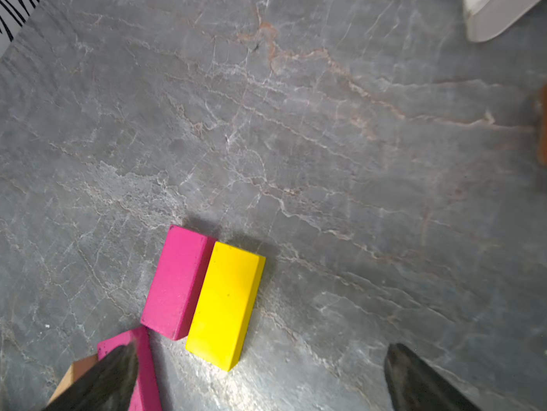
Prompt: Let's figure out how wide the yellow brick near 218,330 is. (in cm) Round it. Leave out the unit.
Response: 3

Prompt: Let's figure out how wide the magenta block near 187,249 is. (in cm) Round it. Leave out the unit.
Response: 3

